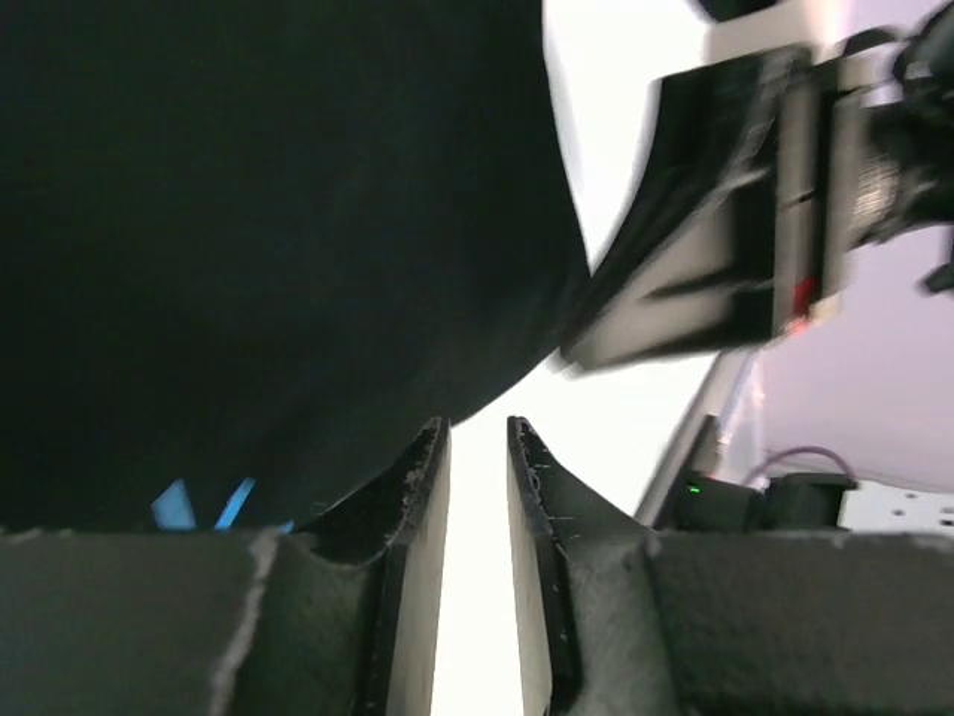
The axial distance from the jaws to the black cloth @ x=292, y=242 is 6 cm.
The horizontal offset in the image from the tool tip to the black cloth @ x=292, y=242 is 6 cm to the left.
